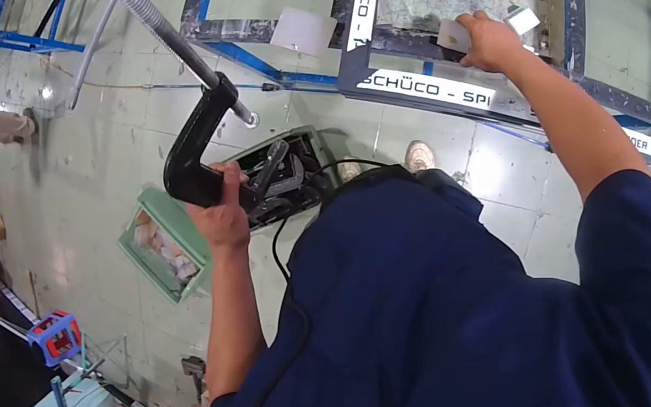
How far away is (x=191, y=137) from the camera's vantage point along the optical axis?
31.3 cm

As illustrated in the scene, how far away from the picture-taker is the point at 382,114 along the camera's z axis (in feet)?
4.49

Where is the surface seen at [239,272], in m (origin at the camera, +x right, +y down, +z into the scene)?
(-0.117, 0.094, 0.437)

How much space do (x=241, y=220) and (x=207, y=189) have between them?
62mm

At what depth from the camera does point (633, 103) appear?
1.544 ft

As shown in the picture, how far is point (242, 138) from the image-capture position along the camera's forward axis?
149.7 cm

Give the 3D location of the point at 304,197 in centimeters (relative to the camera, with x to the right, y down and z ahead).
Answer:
(-8.0, -2.3, 130.3)

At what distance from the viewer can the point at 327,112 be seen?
1.39 m

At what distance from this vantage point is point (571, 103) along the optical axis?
0.985ft

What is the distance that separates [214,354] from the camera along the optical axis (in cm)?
42.0

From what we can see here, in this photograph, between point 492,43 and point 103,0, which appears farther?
point 103,0

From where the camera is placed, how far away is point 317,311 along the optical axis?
11.26 inches

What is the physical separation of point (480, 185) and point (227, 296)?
1249 millimetres

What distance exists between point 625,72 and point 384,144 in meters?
1.38

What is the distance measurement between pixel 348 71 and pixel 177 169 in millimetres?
284

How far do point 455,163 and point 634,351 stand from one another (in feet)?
4.31

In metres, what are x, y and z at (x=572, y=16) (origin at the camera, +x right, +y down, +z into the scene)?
(0.501, -0.381, 0.465)

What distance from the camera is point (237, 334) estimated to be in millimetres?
419

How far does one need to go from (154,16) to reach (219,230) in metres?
0.27
